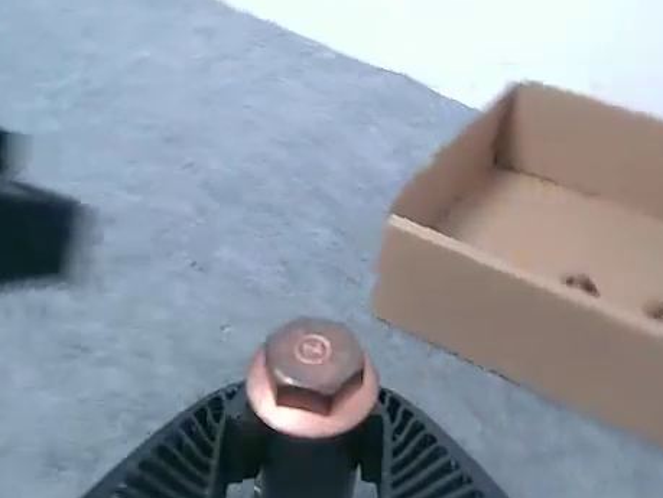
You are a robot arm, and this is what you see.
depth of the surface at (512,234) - 0.40 m.
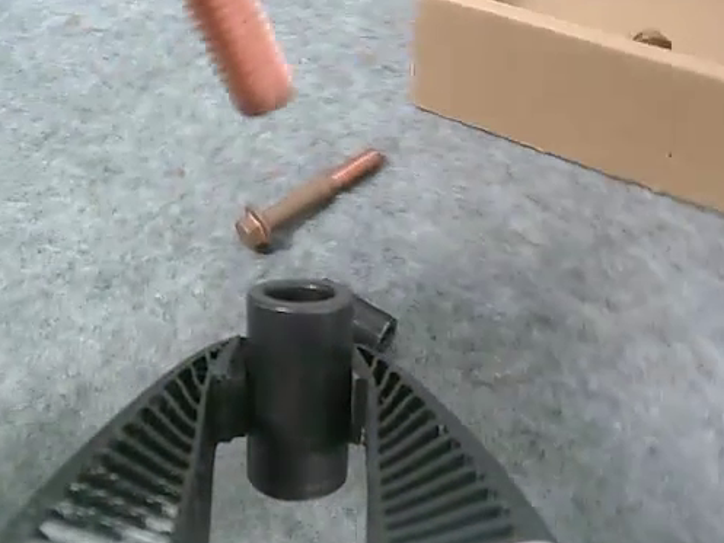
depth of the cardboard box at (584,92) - 0.27 m.
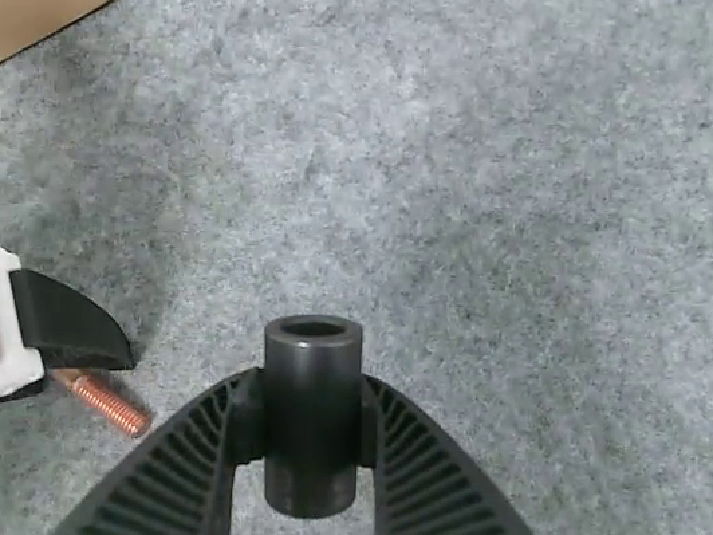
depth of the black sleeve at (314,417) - 0.12 m.
